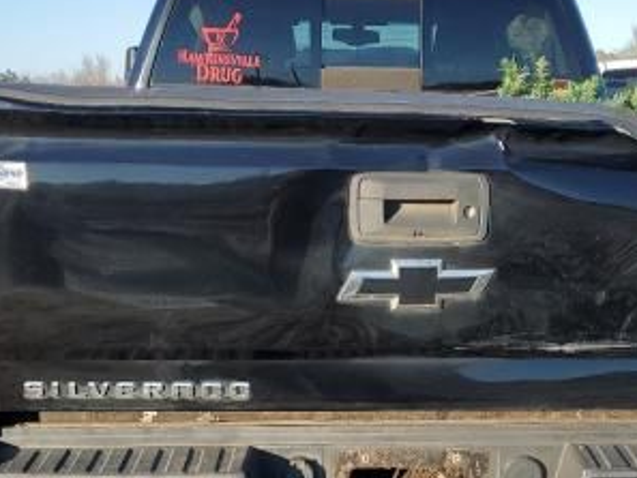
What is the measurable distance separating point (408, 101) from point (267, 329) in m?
0.66

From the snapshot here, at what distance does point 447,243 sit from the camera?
7.36 feet

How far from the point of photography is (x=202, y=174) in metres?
2.26

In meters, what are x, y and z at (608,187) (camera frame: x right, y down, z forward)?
(0.71, -0.13, 2.27)

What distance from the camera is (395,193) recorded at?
224cm

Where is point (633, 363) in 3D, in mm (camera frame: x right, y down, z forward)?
(804, 314, 2312)

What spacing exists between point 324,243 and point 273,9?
88.9 inches

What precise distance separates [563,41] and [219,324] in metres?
2.69

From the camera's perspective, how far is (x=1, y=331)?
230 centimetres

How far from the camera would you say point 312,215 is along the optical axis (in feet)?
7.40

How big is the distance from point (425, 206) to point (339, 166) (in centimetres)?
22

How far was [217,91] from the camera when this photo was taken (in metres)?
2.50

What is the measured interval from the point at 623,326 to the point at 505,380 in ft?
1.08

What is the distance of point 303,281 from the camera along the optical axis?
7.44 feet

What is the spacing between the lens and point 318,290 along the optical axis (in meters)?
2.27

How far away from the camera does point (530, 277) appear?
2.27 m

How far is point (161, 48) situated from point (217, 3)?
1.03 feet

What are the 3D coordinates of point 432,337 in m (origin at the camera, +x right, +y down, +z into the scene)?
(0.28, 0.24, 2.28)
